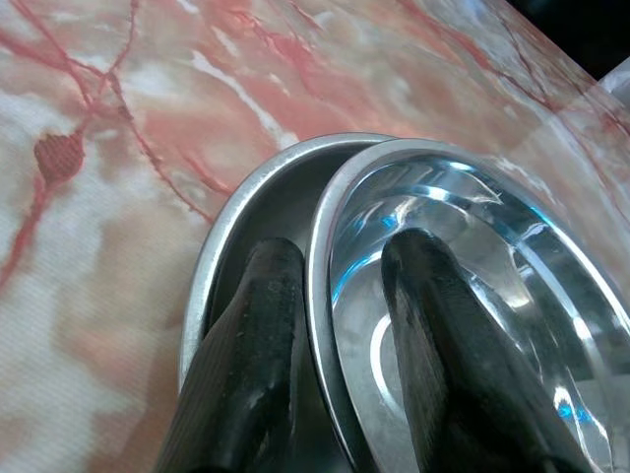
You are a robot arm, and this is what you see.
[INFO] the plate near (257, 192) range from camera: 137 mm
